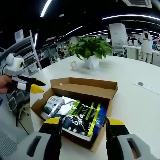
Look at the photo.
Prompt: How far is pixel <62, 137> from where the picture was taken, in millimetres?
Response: 183 mm

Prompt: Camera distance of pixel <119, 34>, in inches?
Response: 144.3 in

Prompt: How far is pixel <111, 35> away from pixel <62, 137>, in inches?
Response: 227.6 in

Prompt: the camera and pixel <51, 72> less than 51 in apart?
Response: Yes

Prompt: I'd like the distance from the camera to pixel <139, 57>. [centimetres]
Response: 217.4 cm

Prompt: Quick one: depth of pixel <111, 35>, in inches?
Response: 160.5 in

